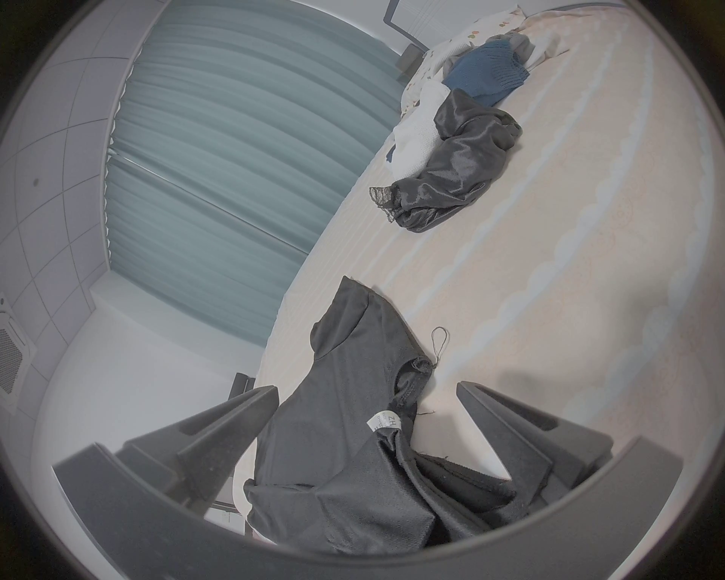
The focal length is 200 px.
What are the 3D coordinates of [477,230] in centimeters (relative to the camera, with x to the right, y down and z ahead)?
(11.3, -5.9, 17.1)

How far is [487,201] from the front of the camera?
17.1cm

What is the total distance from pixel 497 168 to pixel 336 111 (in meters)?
1.43

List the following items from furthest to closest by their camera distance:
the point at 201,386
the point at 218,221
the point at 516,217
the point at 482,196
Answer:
1. the point at 201,386
2. the point at 218,221
3. the point at 482,196
4. the point at 516,217

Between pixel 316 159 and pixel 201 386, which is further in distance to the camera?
pixel 201 386

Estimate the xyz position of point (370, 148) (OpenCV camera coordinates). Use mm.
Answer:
(59, -1000, 1203)

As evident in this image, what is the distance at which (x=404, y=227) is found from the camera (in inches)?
11.95

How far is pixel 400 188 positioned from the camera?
0.811ft

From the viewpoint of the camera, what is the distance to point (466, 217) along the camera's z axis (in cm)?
19.0

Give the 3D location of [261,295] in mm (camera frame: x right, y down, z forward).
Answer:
(-1035, 49, 1891)

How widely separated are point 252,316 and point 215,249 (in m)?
0.87

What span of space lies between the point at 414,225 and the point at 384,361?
0.603ft

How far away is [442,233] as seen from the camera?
0.711 feet

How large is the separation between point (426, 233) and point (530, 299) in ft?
0.54

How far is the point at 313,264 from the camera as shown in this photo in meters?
1.01

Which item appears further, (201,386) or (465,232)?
(201,386)

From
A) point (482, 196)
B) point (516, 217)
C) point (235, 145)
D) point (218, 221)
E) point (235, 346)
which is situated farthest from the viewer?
point (235, 346)

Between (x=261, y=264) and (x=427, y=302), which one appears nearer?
(x=427, y=302)

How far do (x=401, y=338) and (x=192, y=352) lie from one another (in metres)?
2.67

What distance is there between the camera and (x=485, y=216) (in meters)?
0.17

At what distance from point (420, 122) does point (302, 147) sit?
131.7cm

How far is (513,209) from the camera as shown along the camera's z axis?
0.461ft

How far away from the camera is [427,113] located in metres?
0.20
